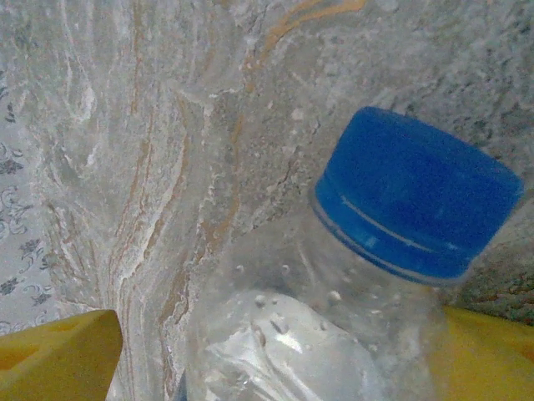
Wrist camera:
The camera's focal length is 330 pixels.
After a horizontal mirror of the image, is the plain blue cap at (409, 195) found to the right or left of the blue-capped bottle at (318, 309)? -> left
Say someone nudges the plain blue cap at (409, 195) straight away from the middle of the picture. Would it slide left or right? -> right
If your eyes travel up the frame, which of the blue-capped bottle at (318, 309) or the plain blue cap at (409, 195) is the final one they meet? -> the plain blue cap
